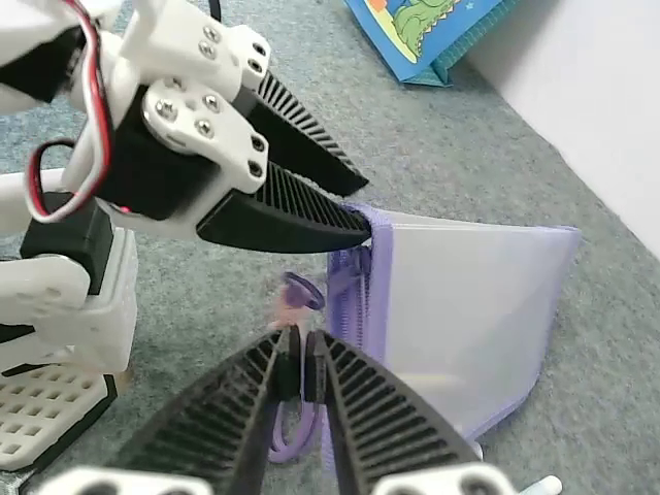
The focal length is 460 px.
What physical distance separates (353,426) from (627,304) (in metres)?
0.416

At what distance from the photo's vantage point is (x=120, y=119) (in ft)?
0.376

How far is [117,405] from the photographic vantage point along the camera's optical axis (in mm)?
259

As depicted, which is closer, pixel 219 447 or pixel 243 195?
pixel 219 447

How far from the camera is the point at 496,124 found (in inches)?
21.83

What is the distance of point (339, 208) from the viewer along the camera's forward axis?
182mm

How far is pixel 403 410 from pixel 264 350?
0.041m

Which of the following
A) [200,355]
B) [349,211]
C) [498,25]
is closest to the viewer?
[349,211]

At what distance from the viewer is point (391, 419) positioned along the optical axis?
0.091m

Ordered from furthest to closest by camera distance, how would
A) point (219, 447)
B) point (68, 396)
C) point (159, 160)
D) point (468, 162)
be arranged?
point (468, 162) → point (68, 396) → point (159, 160) → point (219, 447)

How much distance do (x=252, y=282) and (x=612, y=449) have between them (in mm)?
276

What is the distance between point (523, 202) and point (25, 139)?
1.452ft

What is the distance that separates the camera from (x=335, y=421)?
0.098 m

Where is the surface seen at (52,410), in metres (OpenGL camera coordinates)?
(-0.144, -0.081, -0.232)

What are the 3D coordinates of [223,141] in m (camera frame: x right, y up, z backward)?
(-0.031, 0.029, -0.126)

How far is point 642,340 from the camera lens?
395 millimetres

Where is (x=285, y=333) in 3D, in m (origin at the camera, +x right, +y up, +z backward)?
(-0.015, -0.023, -0.124)

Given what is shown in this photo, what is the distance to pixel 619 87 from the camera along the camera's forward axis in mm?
483

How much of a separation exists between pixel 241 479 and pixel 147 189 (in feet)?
0.264

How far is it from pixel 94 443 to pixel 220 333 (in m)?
0.090

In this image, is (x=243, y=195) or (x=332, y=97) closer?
(x=243, y=195)

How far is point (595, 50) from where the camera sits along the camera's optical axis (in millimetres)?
495

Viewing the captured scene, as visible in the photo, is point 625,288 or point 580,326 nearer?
point 580,326
